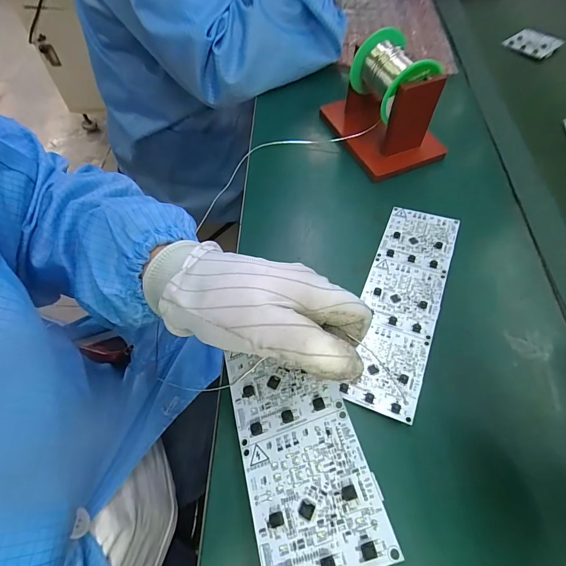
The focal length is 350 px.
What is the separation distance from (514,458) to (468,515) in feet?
0.183

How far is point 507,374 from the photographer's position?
0.942ft

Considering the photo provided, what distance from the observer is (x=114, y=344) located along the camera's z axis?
0.422 metres

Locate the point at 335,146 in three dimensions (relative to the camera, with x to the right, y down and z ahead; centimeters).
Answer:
(6.3, -16.4, 41.7)

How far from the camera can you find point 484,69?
603mm

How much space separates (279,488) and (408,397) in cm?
12.8

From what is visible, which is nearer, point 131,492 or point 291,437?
point 291,437

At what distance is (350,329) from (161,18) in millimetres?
469

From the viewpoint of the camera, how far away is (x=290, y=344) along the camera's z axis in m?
0.173

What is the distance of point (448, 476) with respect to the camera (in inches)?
9.98

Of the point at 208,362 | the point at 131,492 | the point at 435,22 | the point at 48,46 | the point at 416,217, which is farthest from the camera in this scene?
the point at 48,46

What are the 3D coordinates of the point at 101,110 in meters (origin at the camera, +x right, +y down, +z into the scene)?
(-0.786, -0.747, 1.509)

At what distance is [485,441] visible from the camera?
0.867 feet

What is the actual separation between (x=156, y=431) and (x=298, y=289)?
0.229 meters

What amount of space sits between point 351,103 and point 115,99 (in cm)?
53.4

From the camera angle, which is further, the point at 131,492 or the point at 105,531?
the point at 131,492

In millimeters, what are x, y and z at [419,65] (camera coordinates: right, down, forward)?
(131, -208, 333)

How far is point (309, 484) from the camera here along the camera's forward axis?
18.3cm

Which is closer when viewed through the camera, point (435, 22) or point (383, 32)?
point (383, 32)

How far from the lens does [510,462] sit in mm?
258

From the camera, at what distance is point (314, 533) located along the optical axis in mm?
171

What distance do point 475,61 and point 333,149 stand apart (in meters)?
0.410

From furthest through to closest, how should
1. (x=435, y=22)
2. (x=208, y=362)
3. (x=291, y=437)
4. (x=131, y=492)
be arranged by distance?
1. (x=435, y=22)
2. (x=208, y=362)
3. (x=131, y=492)
4. (x=291, y=437)
